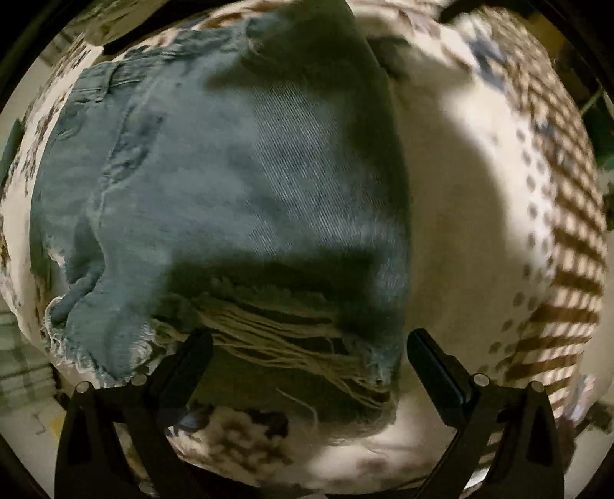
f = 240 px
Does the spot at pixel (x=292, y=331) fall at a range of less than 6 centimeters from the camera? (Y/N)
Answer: N
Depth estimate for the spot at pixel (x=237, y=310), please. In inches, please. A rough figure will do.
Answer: 5 inches
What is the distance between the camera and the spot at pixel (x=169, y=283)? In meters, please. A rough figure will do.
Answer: 0.12 meters
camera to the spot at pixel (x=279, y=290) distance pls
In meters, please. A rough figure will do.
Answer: 0.11 meters
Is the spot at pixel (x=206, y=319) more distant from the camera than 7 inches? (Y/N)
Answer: N
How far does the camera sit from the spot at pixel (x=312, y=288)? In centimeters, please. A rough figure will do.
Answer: 11 centimeters
